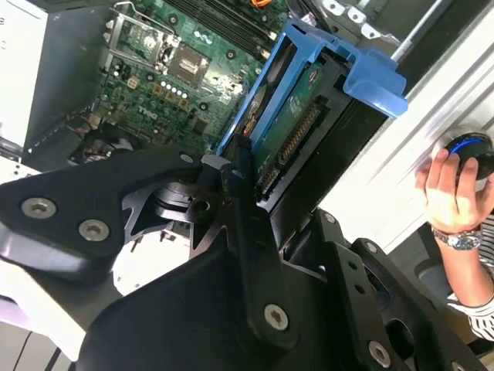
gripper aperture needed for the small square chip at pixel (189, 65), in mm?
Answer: 42 millimetres
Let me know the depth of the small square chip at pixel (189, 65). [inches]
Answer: 15 inches
